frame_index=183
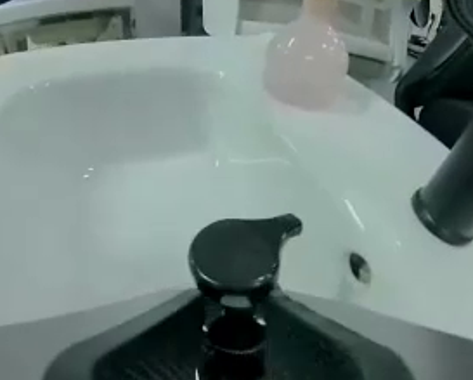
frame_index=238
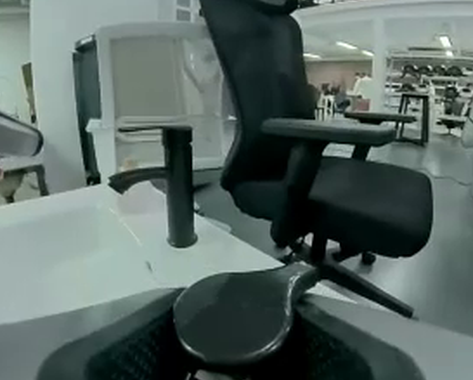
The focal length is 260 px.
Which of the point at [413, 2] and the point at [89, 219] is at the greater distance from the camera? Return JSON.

{"answer": "point at [413, 2]"}

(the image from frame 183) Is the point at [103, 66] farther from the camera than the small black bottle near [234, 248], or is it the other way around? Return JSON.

{"answer": "point at [103, 66]"}

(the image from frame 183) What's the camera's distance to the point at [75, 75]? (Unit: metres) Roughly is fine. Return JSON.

{"answer_m": 0.24}

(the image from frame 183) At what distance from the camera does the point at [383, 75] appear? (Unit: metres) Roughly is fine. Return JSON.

{"answer_m": 0.58}

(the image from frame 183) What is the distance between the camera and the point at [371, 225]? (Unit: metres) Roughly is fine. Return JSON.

{"answer_m": 0.15}

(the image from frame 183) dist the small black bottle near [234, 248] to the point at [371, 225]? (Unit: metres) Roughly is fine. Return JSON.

{"answer_m": 0.09}

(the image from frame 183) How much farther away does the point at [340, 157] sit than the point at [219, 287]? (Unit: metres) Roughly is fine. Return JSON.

{"answer_m": 0.08}

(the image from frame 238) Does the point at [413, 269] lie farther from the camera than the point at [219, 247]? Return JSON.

{"answer": true}

